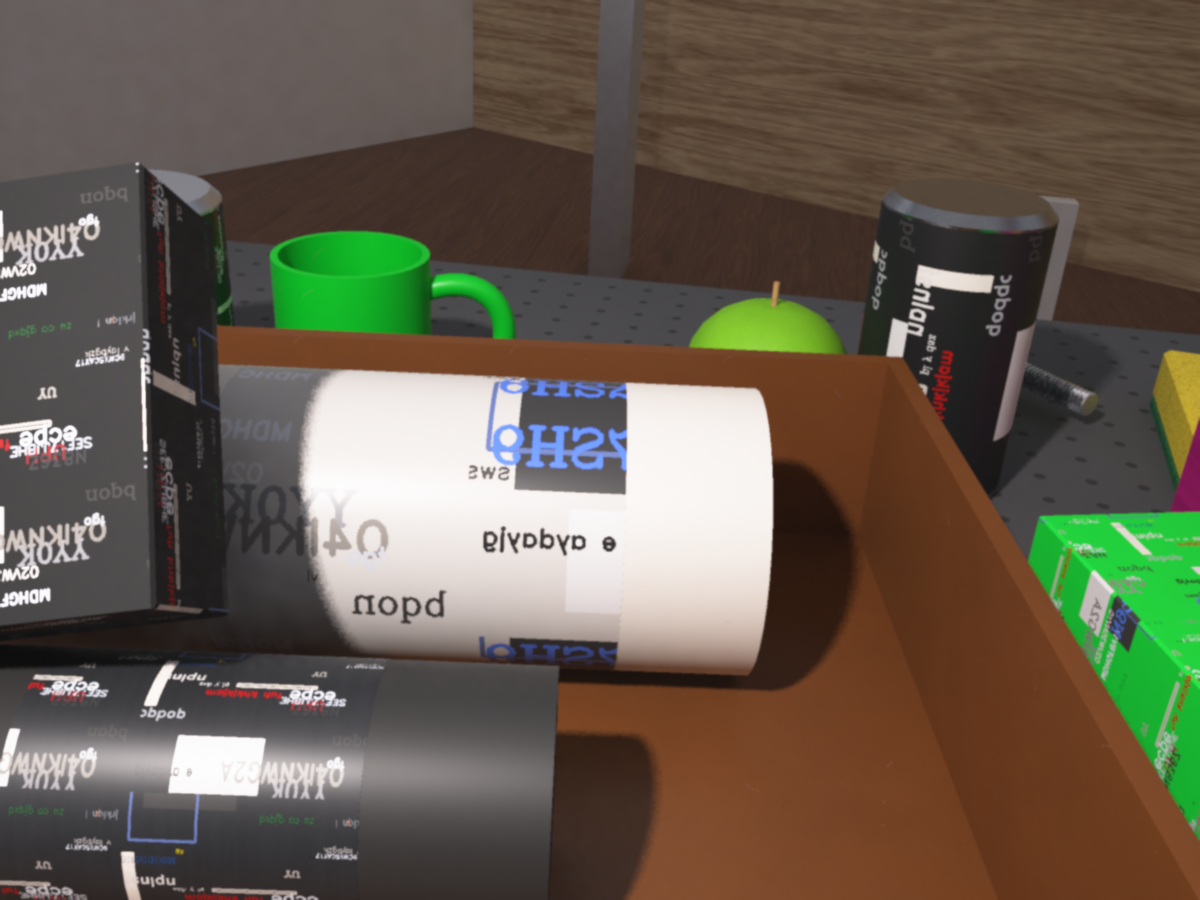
the can at <961, 302> distance to camera: 43.0 centimetres
the point at <484, 157> distance to camera: 386.1 centimetres
the point at <863, 448> distance to camera: 42.9 centimetres
the point at <637, 414> distance to camera: 32.9 centimetres
